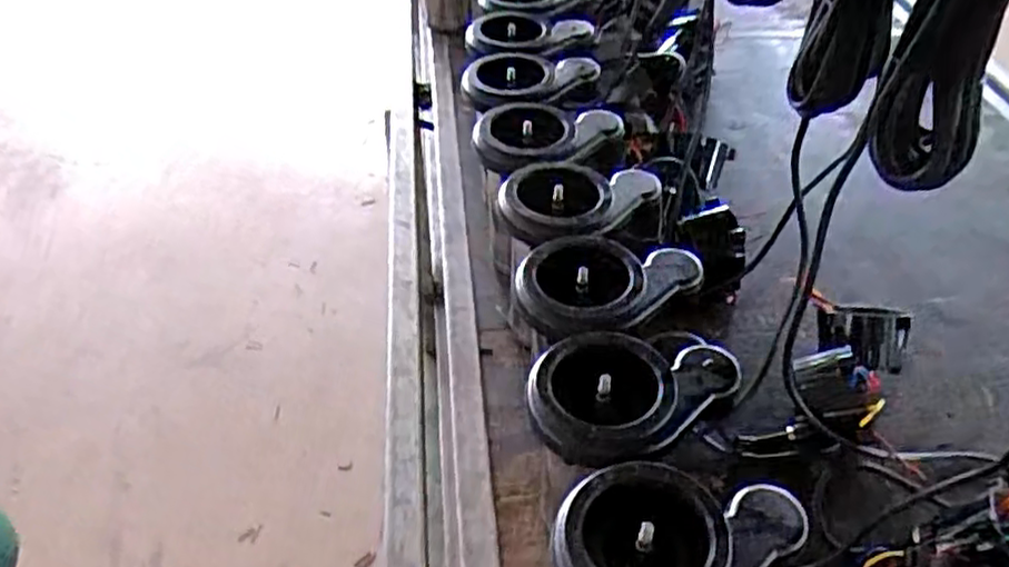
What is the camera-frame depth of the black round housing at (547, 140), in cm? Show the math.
Opposite edges: (472, 145), (622, 120)
Actual span parallel to the image plane ≈ 17.1 cm
Apparent span = √((622 - 472)² + (145 - 120)²) = 152 px
Focal length ≈ 790 px
Distance = focal length · actual span / apparent span = 790 · 17.1 / 152 = 88.9 cm
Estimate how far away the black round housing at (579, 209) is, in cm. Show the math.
Opposite edges: (496, 207), (662, 198)
Actual span parallel to the image plane ≈ 16.8 cm
Apparent span = √((662 - 496)² + (207 - 198)²) = 166 px
Distance = focal length · actual span / apparent span = 790 · 16.8 / 166 = 80.0 cm
